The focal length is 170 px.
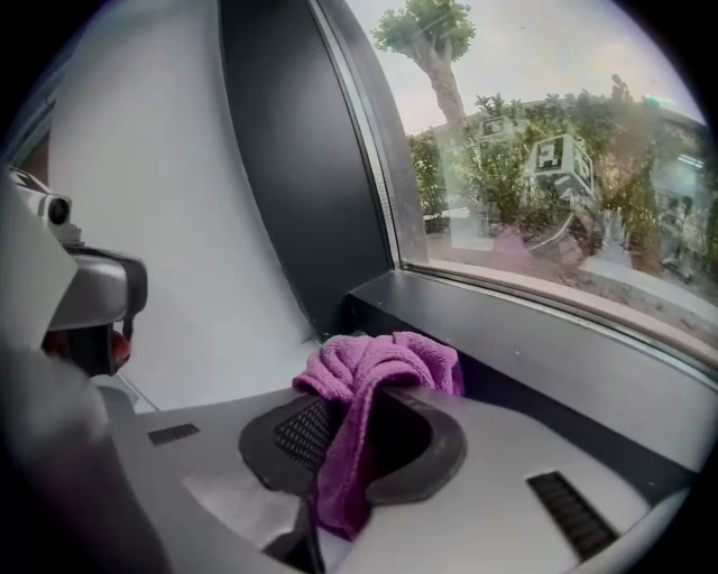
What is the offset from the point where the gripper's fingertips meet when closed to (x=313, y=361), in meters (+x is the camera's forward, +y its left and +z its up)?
(-0.011, 0.020, 0.011)

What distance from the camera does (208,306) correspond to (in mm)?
144

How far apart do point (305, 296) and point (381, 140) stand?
0.195m

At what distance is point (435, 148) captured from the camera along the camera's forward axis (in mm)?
168

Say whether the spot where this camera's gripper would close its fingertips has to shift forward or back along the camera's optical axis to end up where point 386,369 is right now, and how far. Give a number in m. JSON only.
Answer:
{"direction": "back", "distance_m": 0.021}

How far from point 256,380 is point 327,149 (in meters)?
0.265

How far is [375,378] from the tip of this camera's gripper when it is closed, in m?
0.031

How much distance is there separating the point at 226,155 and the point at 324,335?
0.723 feet

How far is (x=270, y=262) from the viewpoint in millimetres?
171

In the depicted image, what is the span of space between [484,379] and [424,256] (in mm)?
167

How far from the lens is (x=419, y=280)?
17.3 centimetres

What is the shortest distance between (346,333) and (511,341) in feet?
0.514

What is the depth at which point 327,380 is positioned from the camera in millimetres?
79

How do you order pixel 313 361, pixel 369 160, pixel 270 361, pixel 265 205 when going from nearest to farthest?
pixel 313 361, pixel 265 205, pixel 369 160, pixel 270 361

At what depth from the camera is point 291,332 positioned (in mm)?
202

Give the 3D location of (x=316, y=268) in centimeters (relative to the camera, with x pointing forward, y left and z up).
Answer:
(16.0, 4.1, 2.2)

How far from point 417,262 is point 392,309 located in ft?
0.307

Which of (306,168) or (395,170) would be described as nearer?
(306,168)

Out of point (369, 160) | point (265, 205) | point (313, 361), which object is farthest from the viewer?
point (369, 160)

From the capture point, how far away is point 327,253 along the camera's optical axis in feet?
0.531

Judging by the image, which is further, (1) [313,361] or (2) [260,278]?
(2) [260,278]

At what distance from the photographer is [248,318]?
6.73 inches

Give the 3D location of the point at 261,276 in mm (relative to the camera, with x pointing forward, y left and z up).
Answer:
(170, 106, 16)

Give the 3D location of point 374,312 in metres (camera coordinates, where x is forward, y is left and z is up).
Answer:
(0.158, -0.014, -0.020)

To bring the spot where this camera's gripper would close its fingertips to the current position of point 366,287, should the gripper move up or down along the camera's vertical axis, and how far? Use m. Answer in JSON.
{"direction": "up", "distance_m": 0.057}

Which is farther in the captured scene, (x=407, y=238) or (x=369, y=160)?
(x=407, y=238)

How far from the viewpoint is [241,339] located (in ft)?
0.558
